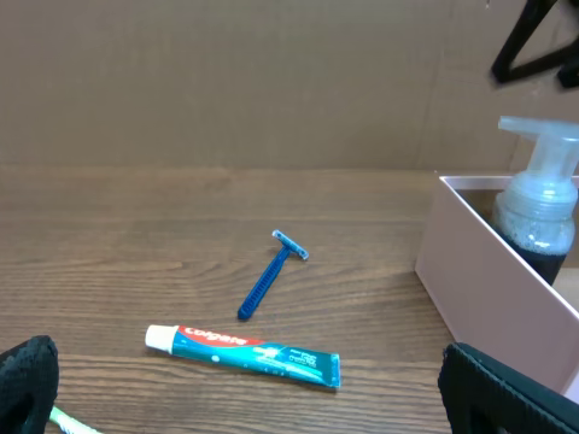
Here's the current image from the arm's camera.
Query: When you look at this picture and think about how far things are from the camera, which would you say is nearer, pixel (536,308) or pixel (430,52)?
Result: Pixel (536,308).
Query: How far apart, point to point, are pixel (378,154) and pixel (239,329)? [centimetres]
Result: ~39.2 cm.
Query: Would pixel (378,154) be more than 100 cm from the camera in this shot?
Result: No.
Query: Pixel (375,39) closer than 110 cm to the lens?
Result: Yes.
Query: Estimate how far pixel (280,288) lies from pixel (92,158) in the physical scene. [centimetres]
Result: ~40.9 cm.
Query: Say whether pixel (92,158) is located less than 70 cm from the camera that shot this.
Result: Yes.
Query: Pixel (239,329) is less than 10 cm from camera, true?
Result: No.
